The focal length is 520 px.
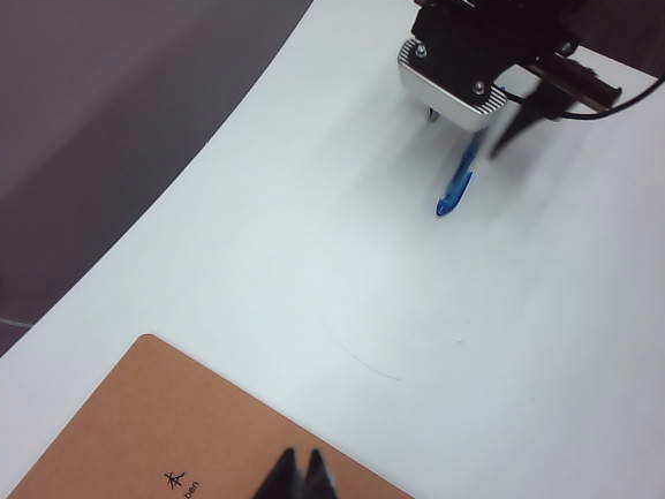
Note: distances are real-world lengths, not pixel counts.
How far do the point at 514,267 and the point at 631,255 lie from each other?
93mm

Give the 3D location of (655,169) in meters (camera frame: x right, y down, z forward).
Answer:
(0.274, -0.067, 0.438)

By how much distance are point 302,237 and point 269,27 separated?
31.22 inches

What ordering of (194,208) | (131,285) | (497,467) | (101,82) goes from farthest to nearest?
(101,82) → (194,208) → (131,285) → (497,467)

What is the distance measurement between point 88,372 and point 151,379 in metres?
0.044

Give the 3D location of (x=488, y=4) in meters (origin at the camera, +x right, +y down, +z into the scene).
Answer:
(0.099, -0.156, 0.334)

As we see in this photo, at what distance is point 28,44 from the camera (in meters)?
0.656

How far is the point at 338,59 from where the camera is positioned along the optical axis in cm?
49.7

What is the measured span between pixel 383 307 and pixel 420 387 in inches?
2.51

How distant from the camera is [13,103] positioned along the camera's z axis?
0.676m

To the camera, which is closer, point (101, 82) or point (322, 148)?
point (322, 148)

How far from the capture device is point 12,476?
1.086ft

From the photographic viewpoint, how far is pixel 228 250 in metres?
0.406

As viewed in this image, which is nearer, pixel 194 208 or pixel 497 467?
pixel 497 467

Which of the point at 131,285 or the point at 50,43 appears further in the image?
the point at 50,43

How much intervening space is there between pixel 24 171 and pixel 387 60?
536 millimetres

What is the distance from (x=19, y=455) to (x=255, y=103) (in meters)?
0.322

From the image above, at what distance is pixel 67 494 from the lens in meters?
0.324

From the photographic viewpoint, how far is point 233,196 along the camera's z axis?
42.8 centimetres

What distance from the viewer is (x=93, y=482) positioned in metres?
0.327

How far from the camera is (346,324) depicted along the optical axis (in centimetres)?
37.7

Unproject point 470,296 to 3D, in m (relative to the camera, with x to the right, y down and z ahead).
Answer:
(0.103, 0.035, 0.386)

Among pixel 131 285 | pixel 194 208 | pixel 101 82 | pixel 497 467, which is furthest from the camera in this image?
pixel 101 82
